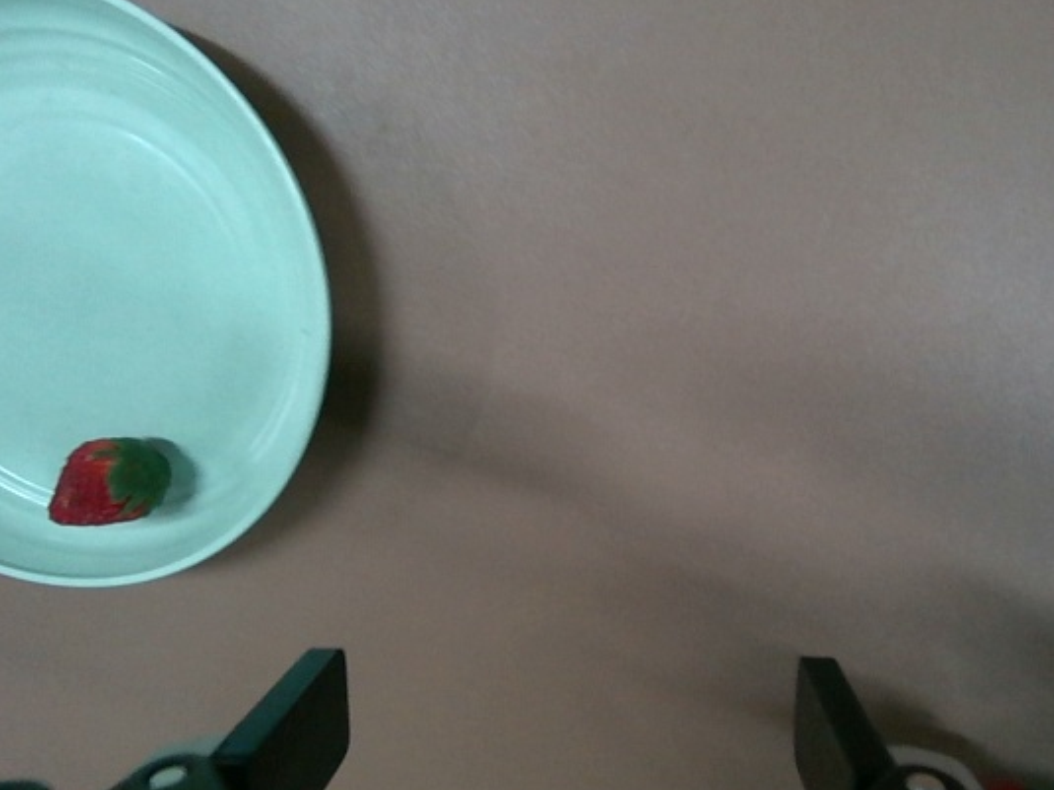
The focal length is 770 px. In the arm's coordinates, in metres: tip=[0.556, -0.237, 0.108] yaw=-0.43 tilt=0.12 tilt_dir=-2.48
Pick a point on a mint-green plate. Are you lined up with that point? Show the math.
Mint-green plate: pixel (162, 186)
Going straight down, the gripper lands at: (609, 522)
Offset right in the picture ~ -0.148 m
Offset up in the picture ~ 0.120 m
Picture right, in the arm's axes = (cos(yaw), sin(yaw)) = (cos(-0.43), sin(-0.43)) = (0.909, -0.417)
Picture up, in the arm's axes = (-sin(yaw), cos(yaw)) = (0.417, 0.909)
Move = offset right * picture right + offset up * picture up = -0.148 * (0.909, -0.417) + 0.120 * (0.417, 0.909) = (-0.084, 0.171) m
New position = tip + move = (0.556, -0.237) + (-0.084, 0.171) = (0.472, -0.066) m
Distance to move = sqrt((-0.084)**2 + 0.171**2) = 0.191 m
Lined up (within 0.02 m)? 0.191 >= 0.02, so no
